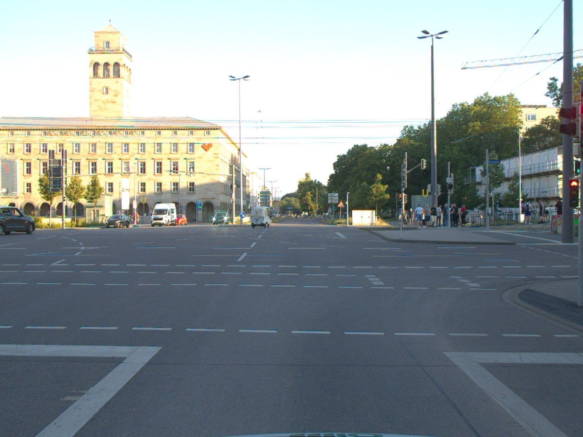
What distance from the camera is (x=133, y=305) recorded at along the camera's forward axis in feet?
31.9

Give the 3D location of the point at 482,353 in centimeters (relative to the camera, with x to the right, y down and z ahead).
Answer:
(217, 147, 664)

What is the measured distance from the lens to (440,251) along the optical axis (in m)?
20.5

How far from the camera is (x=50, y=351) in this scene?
6.50 metres

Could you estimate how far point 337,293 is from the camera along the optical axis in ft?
37.4

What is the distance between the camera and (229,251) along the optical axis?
70.4 ft

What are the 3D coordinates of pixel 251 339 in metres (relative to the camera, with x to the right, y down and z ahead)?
(-0.49, 1.43, 7.34)

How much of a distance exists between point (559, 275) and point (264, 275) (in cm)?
723

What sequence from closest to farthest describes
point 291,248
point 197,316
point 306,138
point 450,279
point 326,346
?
point 326,346, point 197,316, point 450,279, point 291,248, point 306,138

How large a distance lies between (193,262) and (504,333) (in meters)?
11.1

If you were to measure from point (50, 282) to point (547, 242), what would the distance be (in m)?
19.1

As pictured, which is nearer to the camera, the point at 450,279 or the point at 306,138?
the point at 450,279

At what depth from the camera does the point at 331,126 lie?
129ft

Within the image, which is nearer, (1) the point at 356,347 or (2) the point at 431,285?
(1) the point at 356,347

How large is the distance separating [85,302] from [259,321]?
10.9 feet

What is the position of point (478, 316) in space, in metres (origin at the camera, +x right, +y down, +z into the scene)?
(2.89, 1.44, 9.01)

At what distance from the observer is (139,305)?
9562mm

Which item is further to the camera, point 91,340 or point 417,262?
point 417,262

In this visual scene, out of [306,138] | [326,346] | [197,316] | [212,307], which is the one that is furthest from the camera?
[306,138]

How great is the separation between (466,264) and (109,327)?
11556 mm

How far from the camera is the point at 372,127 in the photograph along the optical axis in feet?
128

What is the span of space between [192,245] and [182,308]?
15.3 meters

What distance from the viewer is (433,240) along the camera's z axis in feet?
81.5
